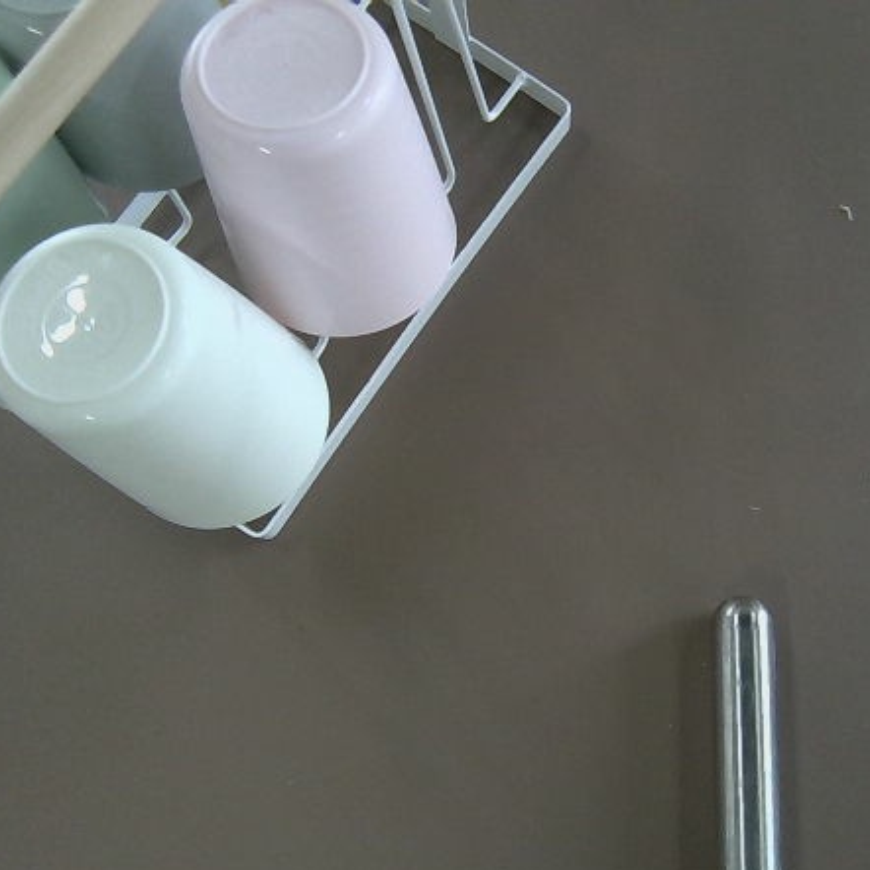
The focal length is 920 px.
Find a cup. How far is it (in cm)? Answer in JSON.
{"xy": [146, 369], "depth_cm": 22.7}
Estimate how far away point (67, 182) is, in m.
0.288
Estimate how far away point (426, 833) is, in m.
0.371
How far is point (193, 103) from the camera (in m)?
0.238
